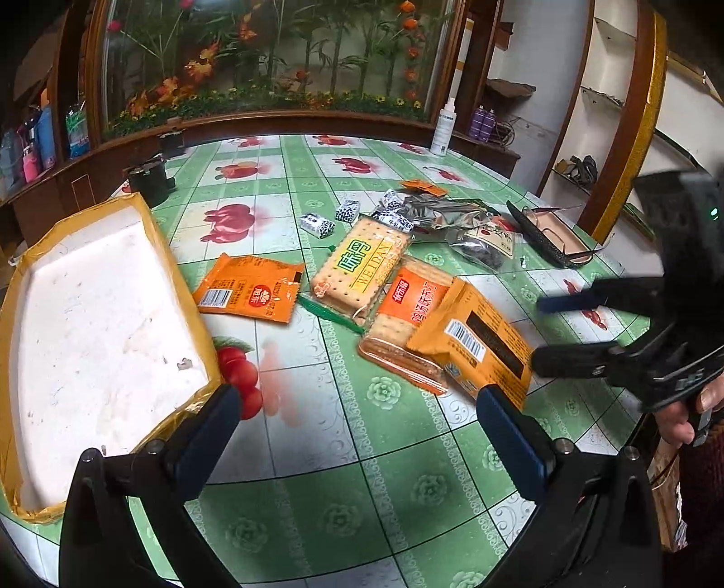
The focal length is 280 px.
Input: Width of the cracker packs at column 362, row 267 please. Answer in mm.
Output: Approx. 47 mm.
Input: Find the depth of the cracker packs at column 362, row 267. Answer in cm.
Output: Approx. 21.1 cm.
